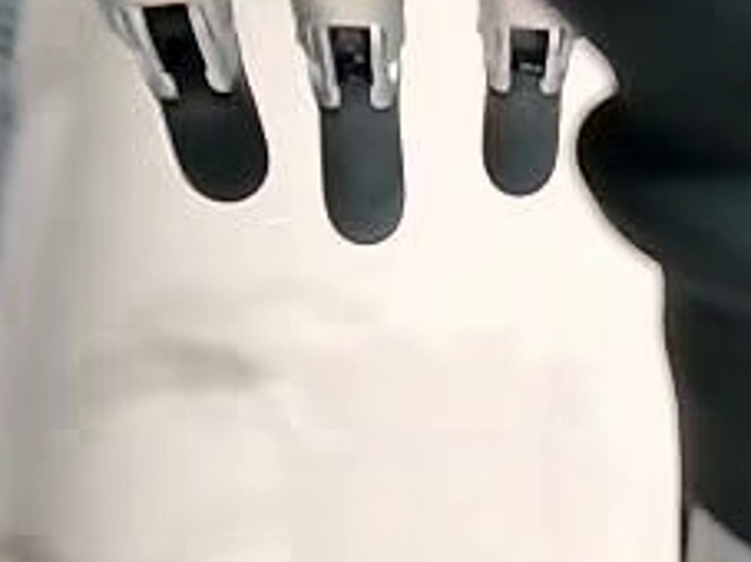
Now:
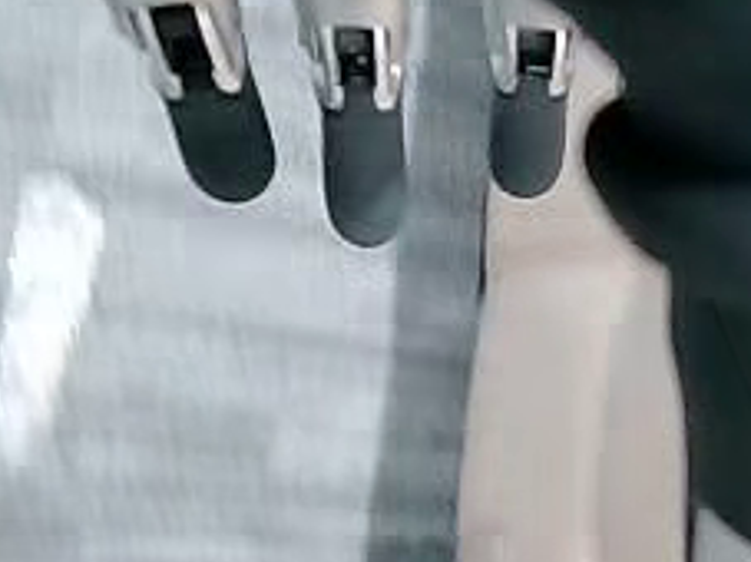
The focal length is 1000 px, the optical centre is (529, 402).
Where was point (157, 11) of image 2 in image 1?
on the gripper
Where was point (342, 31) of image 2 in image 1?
on the gripper
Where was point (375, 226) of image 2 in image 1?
on the gripper
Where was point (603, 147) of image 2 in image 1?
on the gripper
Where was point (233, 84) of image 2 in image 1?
on the gripper
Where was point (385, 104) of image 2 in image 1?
on the gripper
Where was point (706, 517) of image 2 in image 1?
on the gripper
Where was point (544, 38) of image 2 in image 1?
on the gripper
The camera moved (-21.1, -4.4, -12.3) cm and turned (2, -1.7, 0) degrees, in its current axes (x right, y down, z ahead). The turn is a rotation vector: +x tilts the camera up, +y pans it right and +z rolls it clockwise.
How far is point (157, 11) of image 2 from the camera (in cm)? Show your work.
Same point in image 1: it moves with the camera, so can't triangulate
Depth ≈ 13.3 cm
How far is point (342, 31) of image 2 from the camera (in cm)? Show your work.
Same point in image 1: it moves with the camera, so can't triangulate
Depth ≈ 15.5 cm
